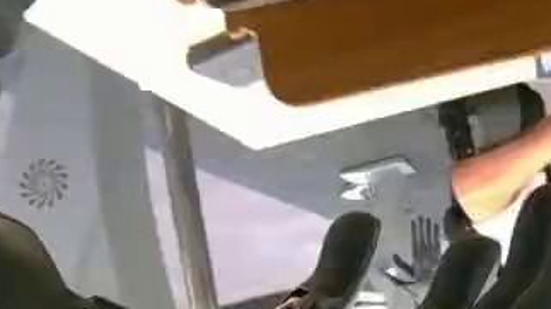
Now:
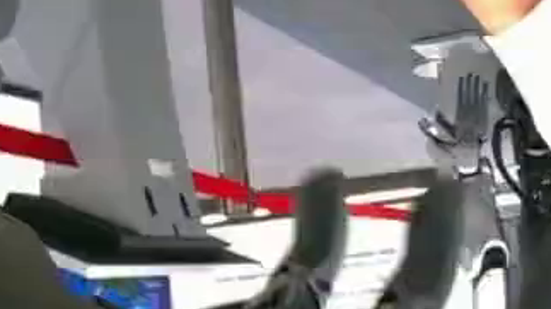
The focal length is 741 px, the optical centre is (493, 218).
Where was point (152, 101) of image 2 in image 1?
[157, 293]
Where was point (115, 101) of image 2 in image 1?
[128, 301]
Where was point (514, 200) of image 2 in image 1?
out of view
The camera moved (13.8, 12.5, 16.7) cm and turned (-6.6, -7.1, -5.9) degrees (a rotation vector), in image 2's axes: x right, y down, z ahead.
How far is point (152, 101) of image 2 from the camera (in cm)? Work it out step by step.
Match in image 1: (157, 293)
Lens distortion: small
With the camera's turn undone = (157, 293) rotated by (6.6, 7.1, 5.9) degrees = (262, 177)
Parallax in x = 262 - 152 = 110 px
Pixels from centre = 262 - 493 = -231 px
Depth = (focal length × move right - pixels from centre × move ahead) / parallax = (741 × 13.8 - (-231) × 16.7) / 110 = (10225.8 - (-3857.7)) / 110 = 14083.5 / 110 = 128.0 cm
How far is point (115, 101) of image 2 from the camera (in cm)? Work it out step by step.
Match in image 1: (128, 301)
Lens distortion: small
With the camera's turn undone = (128, 301) rotated by (6.6, 7.1, 5.9) degrees = (235, 182)
Parallax in x = 235 - 115 = 120 px
Pixels from centre = 235 - 493 = -258 px
Depth = (focal length × move right - pixels from centre × move ahead) / parallax = (741 × 13.8 - (-258) × 16.7) / 120 = (10225.8 - (-4308.6)) / 120 = 14534.4 / 120 = 121.1 cm
